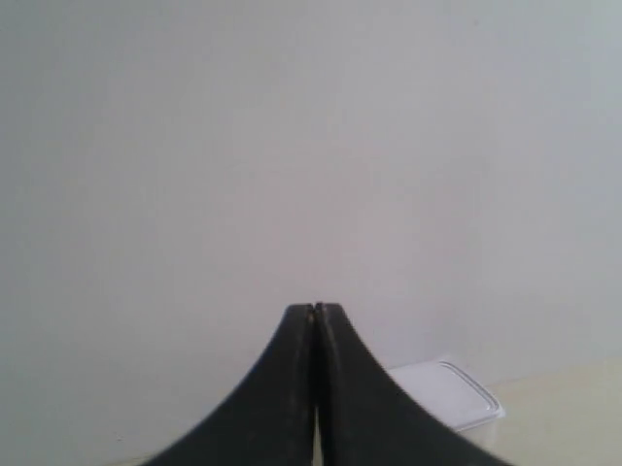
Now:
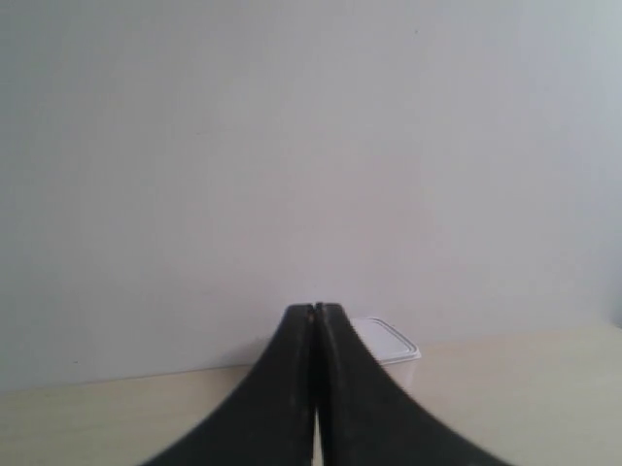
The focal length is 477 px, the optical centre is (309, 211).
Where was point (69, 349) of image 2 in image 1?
[110, 430]
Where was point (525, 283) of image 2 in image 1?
[620, 307]
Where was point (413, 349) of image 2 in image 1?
[494, 404]
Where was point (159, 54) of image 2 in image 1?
[175, 103]
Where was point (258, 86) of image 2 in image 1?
[291, 123]
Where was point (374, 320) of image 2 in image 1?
[445, 367]
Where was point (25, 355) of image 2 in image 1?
[65, 440]
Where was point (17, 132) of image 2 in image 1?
[26, 209]
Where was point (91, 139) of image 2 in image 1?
[109, 206]
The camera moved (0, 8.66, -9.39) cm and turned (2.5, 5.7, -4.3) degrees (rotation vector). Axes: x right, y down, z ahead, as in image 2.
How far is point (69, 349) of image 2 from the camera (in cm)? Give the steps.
Same point in image 1: (110, 430)
Lens distortion: small
Corrected for the turn = (110, 430) rotated by (-2.5, -5.7, 4.3) degrees = (28, 449)
Disparity in y = 449 − 349 = 100 px
Pixels from centre = 449 − 211 = 238 px
Depth = (focal length × move down − pixels from centre × move ahead) / disparity = (477 × 8.66 − 238 × (-9.39)) / 100 = (4130.82 − (-2234.82)) / 100 = 6365.64 / 100 = 63.7 cm
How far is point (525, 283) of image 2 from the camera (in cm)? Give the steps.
Same point in image 1: (620, 307)
Lens distortion: small
Corrected for the turn = (620, 307) rotated by (-2.5, -5.7, 4.3) degrees = (551, 343)
Disparity in y = 343 − 283 = 60 px
Pixels from centre = 343 − 211 = 132 px
Depth = (focal length × move down − pixels from centre × move ahead) / disparity = (477 × 8.66 − 132 × (-9.39)) / 60 = (4130.82 − (-1239.48)) / 60 = 5370.3 / 60 = 89.5 cm
